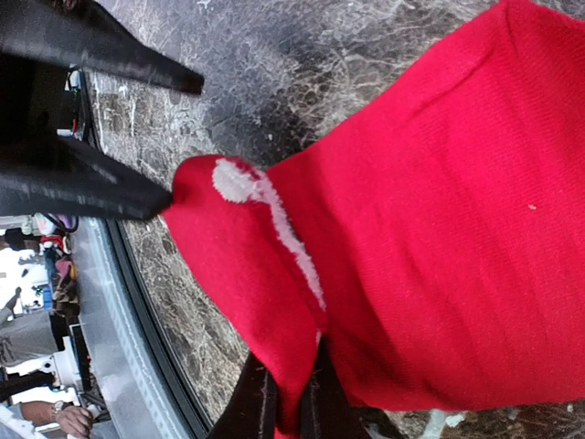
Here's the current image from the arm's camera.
camera to the spot at pixel (312,318) distance pls
A rough figure will do. Tell me briefly. 3 inches or so.
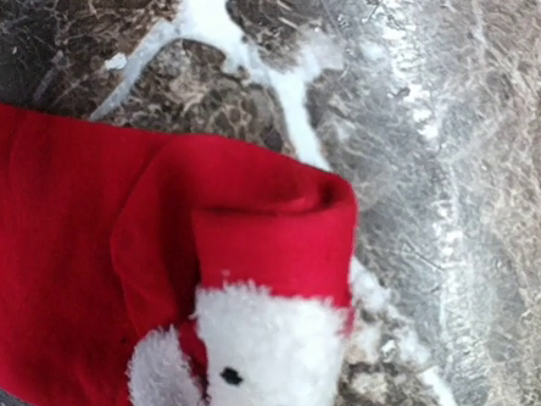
camera to the spot at pixel (414,45) distance pls
A rough figure will do. Tell me briefly. 3 inches or so.
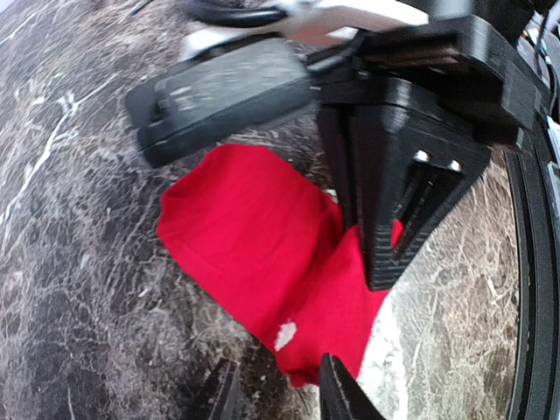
camera to the spot at pixel (330,296) distance pls
A rough figure will do. Tell me briefly. 4 inches or so.
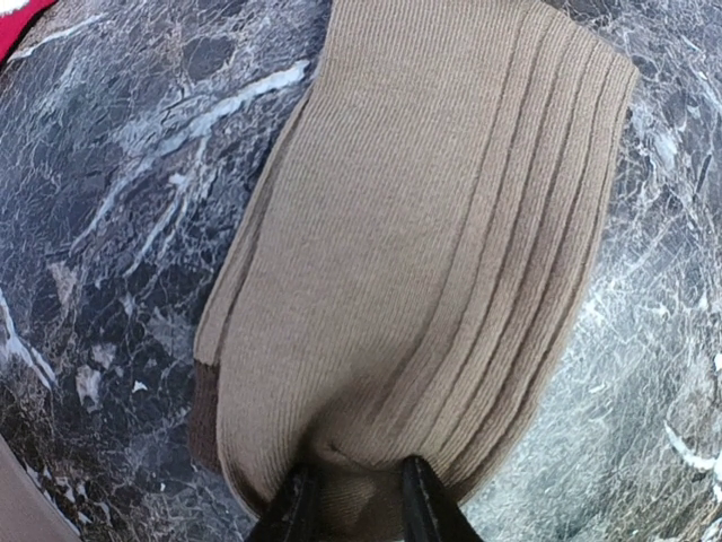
camera to the tan sock at (429,248) distance pls
A rough figure will do. Tell me briefly. 3 inches or so.
